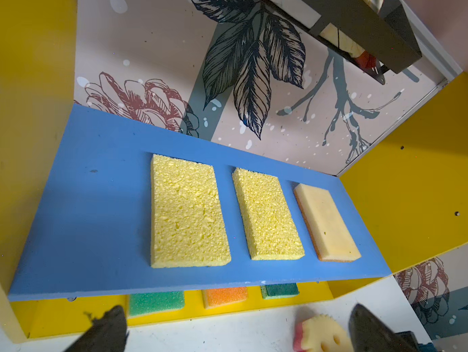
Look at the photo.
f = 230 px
If the green sponge at (291, 291) slid into the pale sponge at (189, 234), which way would the pale sponge at (189, 234) get knocked from the camera's view, right or left?
=> Left
If a depth map placed the green sponge at (291, 291) at the distance where the pale sponge at (189, 234) really is, would the mapped distance for the green sponge at (291, 291) be too low or too high?
=> Too low
If the camera faces along -z, as in OpenGL, which would have the smaller z coordinate, the pale sponge at (189, 234) or the green sponge at (291, 291)?
=> The green sponge
